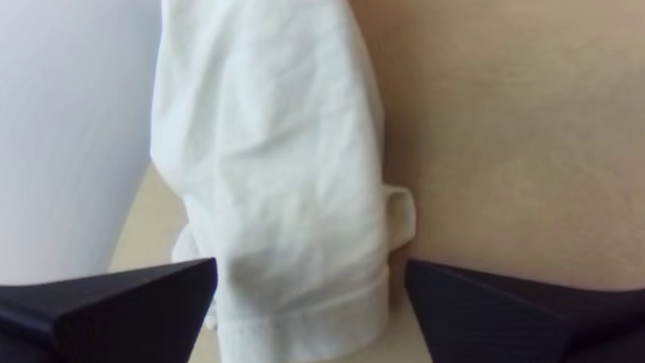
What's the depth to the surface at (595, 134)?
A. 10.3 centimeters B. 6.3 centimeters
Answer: A. 10.3 centimeters
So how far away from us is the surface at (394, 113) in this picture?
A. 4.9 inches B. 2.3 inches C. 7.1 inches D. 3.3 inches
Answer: C. 7.1 inches
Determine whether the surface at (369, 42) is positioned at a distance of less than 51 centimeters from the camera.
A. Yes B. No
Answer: A. Yes
